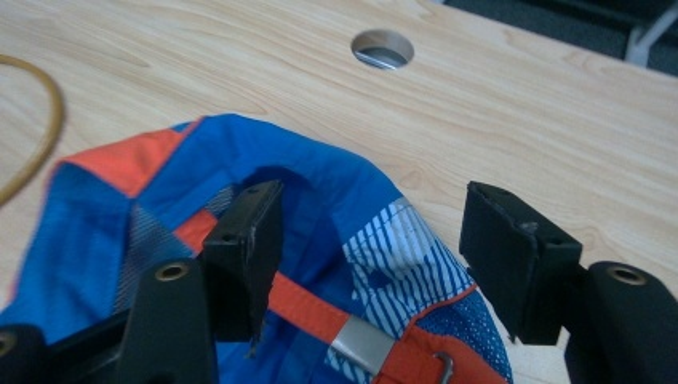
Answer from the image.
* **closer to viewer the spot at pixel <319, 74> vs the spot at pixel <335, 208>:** The spot at pixel <335, 208>.
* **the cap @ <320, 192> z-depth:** 14.5 cm.
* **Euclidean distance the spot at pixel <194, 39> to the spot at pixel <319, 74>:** 10.4 cm.
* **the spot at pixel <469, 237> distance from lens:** 9.9 cm.
